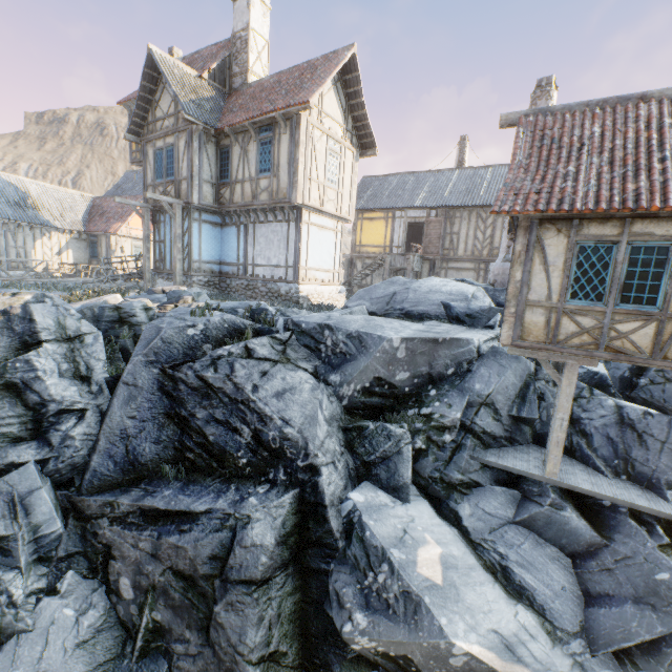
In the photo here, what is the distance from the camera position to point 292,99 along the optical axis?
11820 millimetres

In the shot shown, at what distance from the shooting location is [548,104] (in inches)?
422

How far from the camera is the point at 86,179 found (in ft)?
253

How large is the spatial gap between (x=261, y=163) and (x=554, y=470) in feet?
45.4

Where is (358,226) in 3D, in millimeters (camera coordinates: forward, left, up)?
(22562, -1516, 7368)

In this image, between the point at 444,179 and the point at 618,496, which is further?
the point at 444,179

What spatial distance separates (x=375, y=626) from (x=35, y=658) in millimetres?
5981

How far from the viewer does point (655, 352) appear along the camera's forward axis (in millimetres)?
6727

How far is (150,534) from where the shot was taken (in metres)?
6.41

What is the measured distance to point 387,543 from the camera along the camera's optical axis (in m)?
6.69

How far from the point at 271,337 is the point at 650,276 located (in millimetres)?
8074

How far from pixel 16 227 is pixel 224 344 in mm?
21959

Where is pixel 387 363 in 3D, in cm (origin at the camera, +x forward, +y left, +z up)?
(845, -131, -70)

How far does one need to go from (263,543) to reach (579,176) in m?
9.91

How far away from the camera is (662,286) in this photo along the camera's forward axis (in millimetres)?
6602

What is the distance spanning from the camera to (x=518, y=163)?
8305 millimetres

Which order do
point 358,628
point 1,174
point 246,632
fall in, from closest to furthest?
point 246,632 < point 358,628 < point 1,174

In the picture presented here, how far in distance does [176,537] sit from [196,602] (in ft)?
4.05

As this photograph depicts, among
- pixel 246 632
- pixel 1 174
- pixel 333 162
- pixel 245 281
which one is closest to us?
pixel 246 632

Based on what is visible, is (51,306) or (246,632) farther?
(51,306)

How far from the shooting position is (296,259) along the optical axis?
13.4 meters

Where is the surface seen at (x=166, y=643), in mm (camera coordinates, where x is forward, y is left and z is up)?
(6301, 3180, -5759)

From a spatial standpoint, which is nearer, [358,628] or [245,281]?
[358,628]
